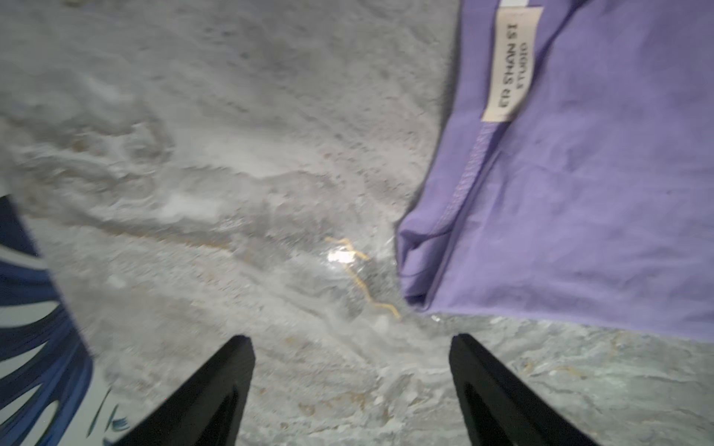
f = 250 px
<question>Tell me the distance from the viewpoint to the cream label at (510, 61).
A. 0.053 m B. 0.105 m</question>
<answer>B</answer>
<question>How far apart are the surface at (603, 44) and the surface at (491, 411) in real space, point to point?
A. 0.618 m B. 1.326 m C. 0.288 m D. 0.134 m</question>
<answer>D</answer>
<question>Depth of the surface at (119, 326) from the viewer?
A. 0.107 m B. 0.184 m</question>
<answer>B</answer>
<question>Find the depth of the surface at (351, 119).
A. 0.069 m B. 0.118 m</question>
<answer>B</answer>
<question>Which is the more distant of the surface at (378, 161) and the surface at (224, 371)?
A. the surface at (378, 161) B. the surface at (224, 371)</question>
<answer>A</answer>
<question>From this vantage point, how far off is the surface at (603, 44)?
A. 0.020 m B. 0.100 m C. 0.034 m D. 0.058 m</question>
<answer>B</answer>
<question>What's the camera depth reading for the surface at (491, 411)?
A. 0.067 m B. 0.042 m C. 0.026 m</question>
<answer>A</answer>
